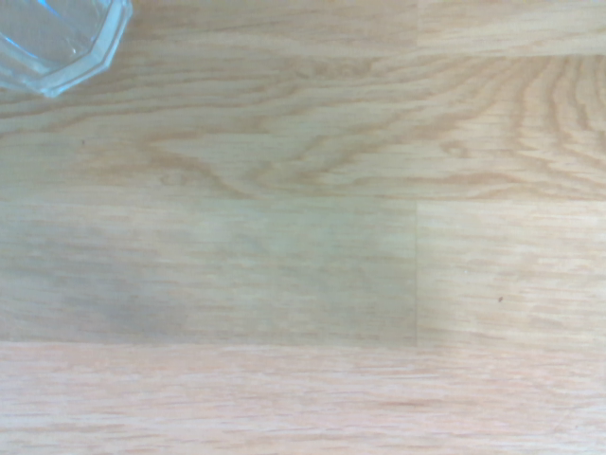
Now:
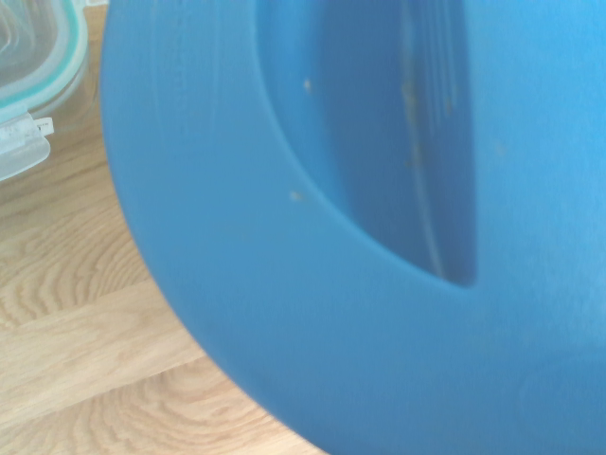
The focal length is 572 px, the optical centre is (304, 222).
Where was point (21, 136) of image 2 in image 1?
out of view
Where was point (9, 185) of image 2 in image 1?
out of view
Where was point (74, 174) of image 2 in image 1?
out of view
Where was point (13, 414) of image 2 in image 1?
[442, 40]
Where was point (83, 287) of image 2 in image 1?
out of view
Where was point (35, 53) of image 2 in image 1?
out of view
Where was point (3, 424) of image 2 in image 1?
[423, 49]
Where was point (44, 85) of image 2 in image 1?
out of view
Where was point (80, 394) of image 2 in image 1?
[549, 45]
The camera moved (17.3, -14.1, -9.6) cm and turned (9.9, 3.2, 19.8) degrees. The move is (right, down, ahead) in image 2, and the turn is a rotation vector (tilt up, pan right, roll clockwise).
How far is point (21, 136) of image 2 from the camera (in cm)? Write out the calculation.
Same point in image 1: out of view, so can't triangulate
Estimated depth ≈ 28.1 cm
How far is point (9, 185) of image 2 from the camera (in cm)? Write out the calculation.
Same point in image 1: out of view, so can't triangulate
Estimated depth ≈ 33.5 cm
